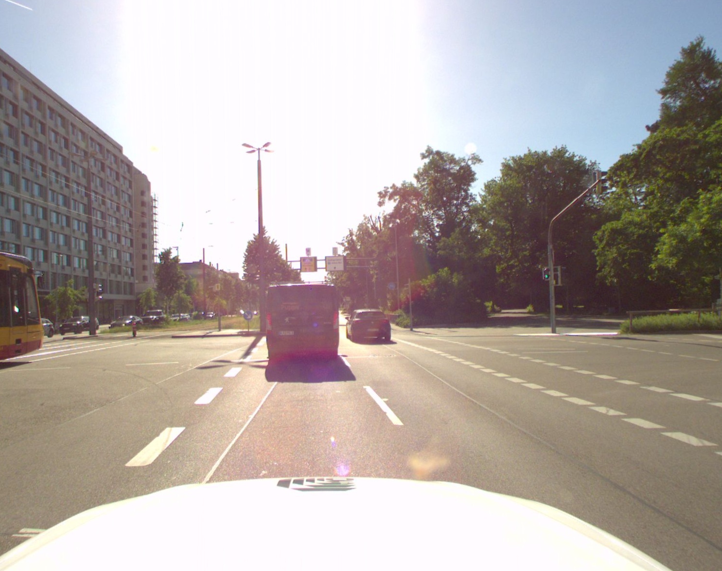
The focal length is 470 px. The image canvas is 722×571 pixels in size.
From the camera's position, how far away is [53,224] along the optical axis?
5995 cm

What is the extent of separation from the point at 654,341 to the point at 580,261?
38445 millimetres

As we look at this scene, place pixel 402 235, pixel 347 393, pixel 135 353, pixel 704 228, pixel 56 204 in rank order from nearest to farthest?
1. pixel 347 393
2. pixel 135 353
3. pixel 704 228
4. pixel 402 235
5. pixel 56 204

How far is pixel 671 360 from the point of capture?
11808 millimetres

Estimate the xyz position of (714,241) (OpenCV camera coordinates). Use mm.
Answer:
(14992, -1811, 22115)

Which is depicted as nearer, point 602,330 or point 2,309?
point 2,309

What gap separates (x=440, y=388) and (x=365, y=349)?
7.96 metres

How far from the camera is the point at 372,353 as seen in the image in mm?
14687

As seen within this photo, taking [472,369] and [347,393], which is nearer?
[347,393]

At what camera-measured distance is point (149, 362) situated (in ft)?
41.4

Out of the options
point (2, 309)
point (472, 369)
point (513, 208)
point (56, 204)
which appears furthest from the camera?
point (56, 204)

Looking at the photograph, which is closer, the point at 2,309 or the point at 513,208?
the point at 2,309

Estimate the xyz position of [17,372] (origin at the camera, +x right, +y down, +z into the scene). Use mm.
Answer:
(-8634, 2154, 10844)

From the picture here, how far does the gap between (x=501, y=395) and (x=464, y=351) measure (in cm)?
686

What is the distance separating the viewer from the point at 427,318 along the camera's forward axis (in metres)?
35.0

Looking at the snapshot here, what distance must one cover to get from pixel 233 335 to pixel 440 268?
2033 cm

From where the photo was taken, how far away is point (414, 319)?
3491cm

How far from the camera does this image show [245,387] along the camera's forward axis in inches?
339

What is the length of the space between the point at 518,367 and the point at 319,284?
5271 mm

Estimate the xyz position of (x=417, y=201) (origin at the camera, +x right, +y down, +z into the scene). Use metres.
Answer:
(6.18, -9.41, 55.10)

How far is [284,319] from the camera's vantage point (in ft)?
40.6

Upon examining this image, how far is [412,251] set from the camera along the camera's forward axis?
144 feet

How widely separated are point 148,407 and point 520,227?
166 ft
